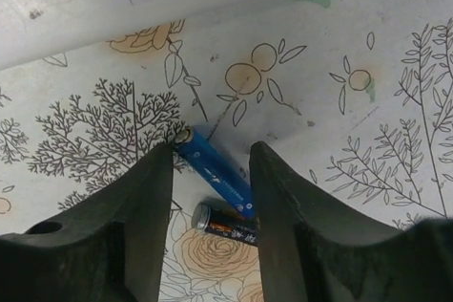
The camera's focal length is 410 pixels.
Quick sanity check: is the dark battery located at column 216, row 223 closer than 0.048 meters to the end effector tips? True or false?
True.
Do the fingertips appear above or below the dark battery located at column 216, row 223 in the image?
Above.
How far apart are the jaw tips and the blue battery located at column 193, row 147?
6 millimeters.
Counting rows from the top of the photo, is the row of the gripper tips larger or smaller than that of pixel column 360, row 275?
Smaller.
